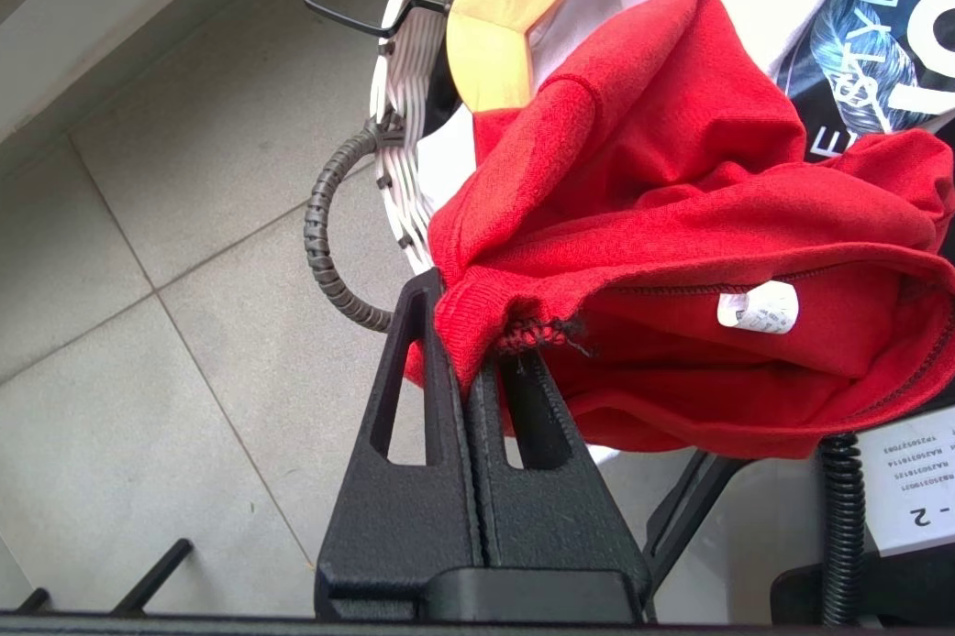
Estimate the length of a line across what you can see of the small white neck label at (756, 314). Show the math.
Actual size: about 1.3 cm
Opposite edges: (755, 331), (760, 285)
Size in the image = sqrt((760 - 755)^2 + (331 - 285)^2) = 46 px
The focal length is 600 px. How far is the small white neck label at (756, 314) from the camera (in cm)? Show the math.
Depth = focal length * actual size / size in the image = 600 * 1.3 / 46 = 17.0 cm
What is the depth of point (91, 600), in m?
1.073
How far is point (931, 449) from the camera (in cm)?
37.5
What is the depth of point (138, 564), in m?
1.010
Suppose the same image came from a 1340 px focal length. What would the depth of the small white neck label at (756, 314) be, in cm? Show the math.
Depth = focal length * actual size / size in the image = 1340 * 1.3 / 46 = 37.9 cm
